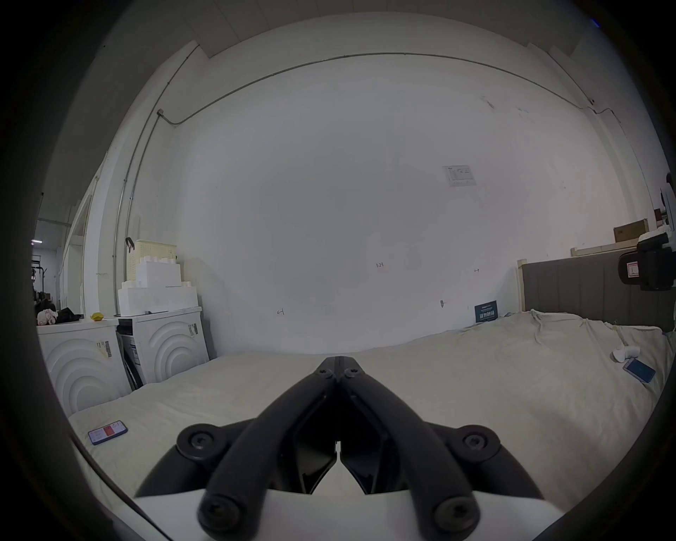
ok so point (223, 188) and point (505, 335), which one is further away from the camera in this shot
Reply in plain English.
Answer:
Point (223, 188) sits farther back.
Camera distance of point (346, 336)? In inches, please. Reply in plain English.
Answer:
I'd say 44.9 in.
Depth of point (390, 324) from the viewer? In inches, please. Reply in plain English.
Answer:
Roughly 43.7 in.
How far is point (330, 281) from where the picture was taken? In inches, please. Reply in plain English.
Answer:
It's roughly 46.3 in from the lens.
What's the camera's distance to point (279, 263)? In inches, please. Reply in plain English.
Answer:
Around 48.4 in.
